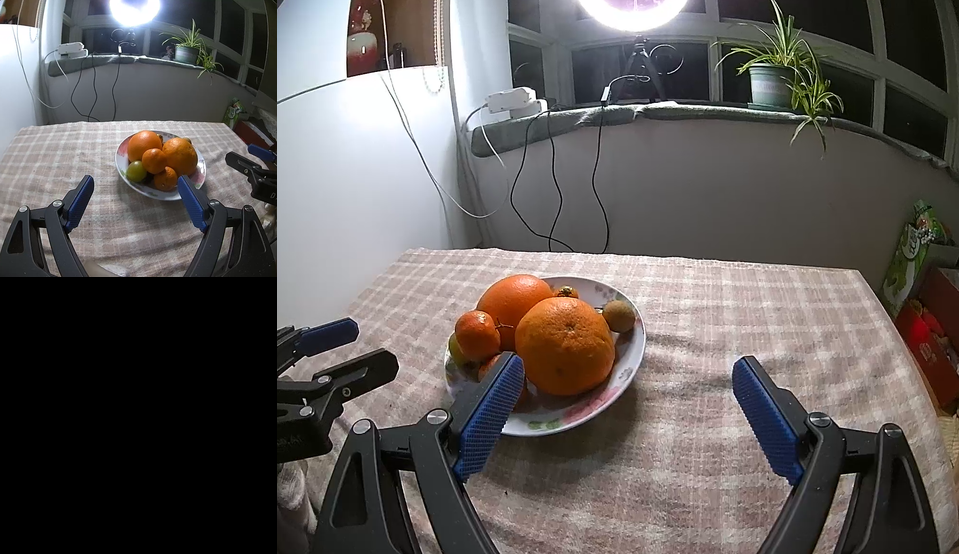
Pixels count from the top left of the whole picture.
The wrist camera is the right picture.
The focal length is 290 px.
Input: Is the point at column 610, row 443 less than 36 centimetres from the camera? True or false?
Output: True
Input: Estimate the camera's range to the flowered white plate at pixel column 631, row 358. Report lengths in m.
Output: 0.213 metres
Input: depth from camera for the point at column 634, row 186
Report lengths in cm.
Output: 61.1 centimetres
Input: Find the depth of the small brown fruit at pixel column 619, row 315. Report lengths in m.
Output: 0.231 metres
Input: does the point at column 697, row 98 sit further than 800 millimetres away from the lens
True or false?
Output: True
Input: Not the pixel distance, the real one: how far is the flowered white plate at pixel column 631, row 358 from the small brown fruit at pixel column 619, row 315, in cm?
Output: 3.6 centimetres
